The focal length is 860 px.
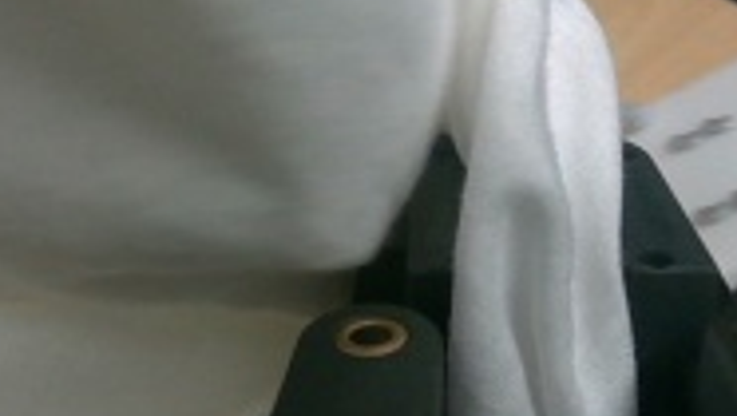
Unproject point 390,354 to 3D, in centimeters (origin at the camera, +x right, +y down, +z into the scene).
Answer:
(0.2, 1.2, 7.3)

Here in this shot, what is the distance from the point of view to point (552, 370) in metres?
0.08

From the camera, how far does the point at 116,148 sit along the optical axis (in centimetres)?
11.6

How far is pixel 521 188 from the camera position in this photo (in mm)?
83

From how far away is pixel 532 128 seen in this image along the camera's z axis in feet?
0.28

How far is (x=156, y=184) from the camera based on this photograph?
11.4 cm

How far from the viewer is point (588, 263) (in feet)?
0.27

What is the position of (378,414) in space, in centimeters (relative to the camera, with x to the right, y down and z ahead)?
(0.1, 1.6, 6.6)

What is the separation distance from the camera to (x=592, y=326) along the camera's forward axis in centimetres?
8.0

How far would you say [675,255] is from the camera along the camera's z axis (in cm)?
8.4

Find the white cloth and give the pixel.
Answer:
[5,57]
